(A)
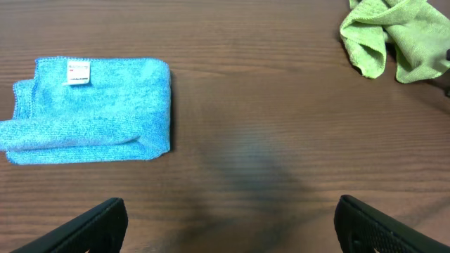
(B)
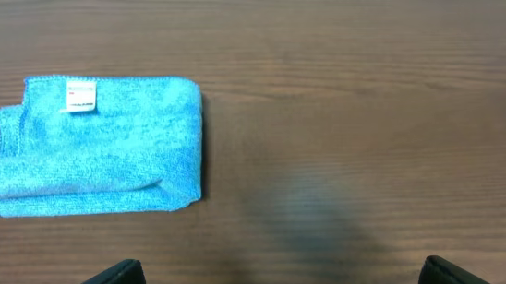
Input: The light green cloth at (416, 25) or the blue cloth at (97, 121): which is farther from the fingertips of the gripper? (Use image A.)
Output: the light green cloth
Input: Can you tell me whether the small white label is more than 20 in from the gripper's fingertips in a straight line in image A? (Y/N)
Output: N
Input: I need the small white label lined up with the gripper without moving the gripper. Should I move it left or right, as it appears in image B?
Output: right
